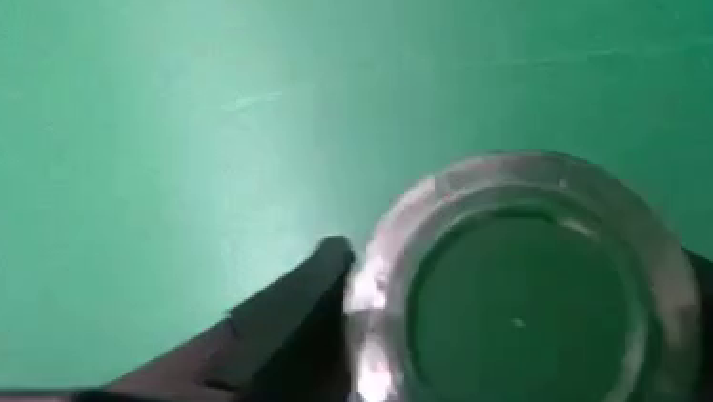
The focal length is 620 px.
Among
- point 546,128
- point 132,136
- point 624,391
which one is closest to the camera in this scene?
point 624,391

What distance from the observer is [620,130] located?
182 millimetres

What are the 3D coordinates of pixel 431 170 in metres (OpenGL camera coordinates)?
(0.024, 0.010, -0.191)

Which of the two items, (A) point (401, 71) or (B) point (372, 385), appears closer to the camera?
(B) point (372, 385)

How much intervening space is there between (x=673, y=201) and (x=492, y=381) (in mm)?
136

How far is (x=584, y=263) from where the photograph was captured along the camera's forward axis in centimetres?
6.9

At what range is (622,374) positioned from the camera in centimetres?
6.7

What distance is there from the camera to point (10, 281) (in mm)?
213

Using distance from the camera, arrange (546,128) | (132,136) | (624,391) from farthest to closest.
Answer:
(132,136), (546,128), (624,391)

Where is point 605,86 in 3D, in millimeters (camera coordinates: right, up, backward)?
(78, 36, -184)

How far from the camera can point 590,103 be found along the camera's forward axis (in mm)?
185

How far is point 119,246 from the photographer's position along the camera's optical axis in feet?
0.681

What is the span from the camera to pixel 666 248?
0.234 feet

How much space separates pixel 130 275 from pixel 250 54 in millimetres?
80

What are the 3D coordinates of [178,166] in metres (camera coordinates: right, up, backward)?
(-0.056, 0.011, -0.207)

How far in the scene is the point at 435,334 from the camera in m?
0.072

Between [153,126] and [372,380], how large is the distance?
0.157 m

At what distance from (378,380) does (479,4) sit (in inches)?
5.95

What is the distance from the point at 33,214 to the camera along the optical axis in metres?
0.214

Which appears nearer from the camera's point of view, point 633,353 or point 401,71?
point 633,353

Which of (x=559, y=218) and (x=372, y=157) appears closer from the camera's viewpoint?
(x=559, y=218)

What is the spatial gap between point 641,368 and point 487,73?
0.138m
